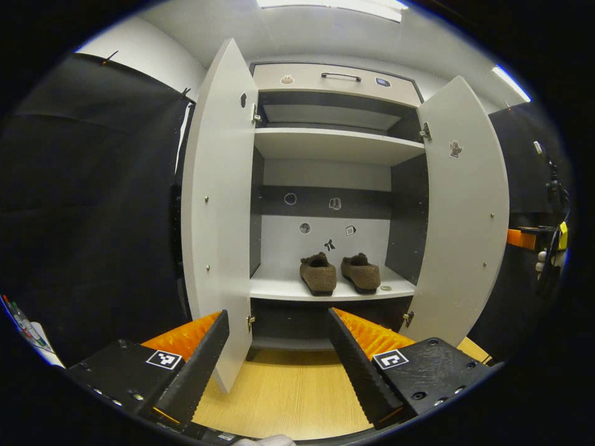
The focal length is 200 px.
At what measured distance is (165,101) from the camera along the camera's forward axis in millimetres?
670

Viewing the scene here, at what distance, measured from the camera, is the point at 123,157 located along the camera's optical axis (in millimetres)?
565

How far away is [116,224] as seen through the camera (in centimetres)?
58.5

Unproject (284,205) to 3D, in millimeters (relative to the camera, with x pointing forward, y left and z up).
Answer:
(695, 46, 71)

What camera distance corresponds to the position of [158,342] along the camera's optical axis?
74 mm

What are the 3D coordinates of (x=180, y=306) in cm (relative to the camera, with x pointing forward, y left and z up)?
(97.7, 72.2, -60.1)

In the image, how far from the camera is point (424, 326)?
366 millimetres

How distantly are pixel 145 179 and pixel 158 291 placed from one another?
0.67 m

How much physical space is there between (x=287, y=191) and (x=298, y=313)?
0.53 m

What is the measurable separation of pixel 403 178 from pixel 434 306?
45.8 cm

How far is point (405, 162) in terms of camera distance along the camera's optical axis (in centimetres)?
56.3

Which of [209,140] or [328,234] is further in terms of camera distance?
[328,234]

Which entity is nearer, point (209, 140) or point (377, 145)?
point (209, 140)

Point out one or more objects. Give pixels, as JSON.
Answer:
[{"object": "cabinet", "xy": [335, 78]}]

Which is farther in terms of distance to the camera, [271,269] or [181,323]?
[181,323]

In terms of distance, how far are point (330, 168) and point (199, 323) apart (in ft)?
2.23

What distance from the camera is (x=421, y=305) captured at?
410mm

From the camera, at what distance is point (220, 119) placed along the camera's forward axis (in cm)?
24.6
